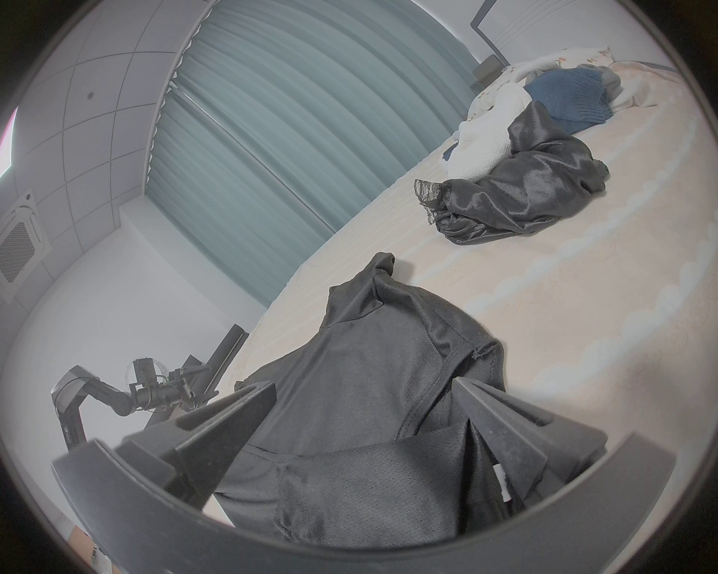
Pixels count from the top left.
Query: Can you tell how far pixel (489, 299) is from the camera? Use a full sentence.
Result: Pixel (489, 299) sits 134 mm from the camera.
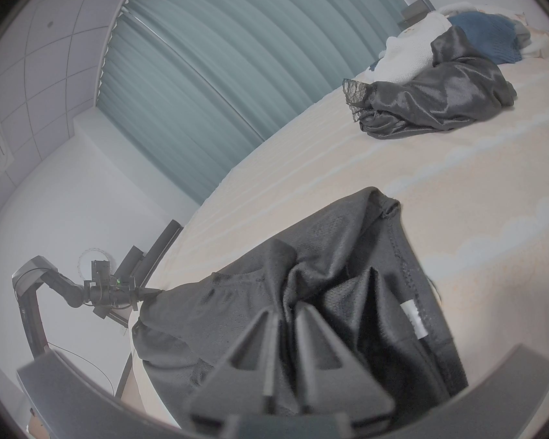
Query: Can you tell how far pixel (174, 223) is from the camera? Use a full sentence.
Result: Pixel (174, 223) sits 2235 mm from the camera.
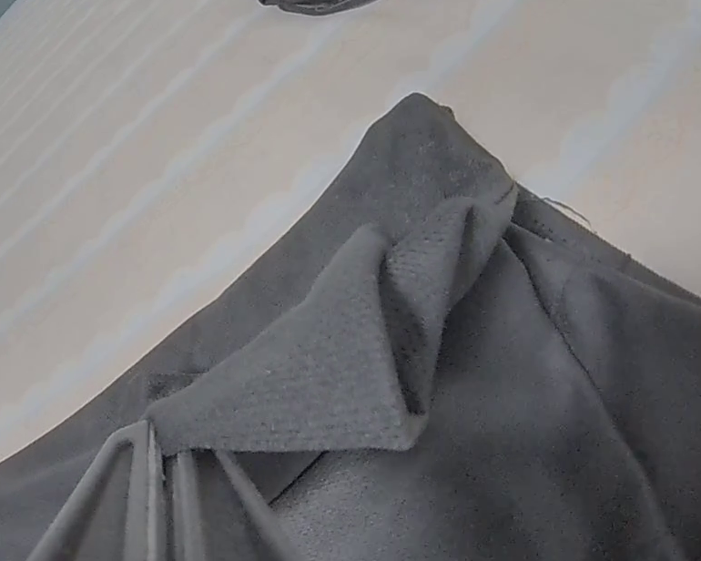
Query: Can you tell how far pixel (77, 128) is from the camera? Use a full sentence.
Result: Pixel (77, 128) sits 344 mm from the camera.
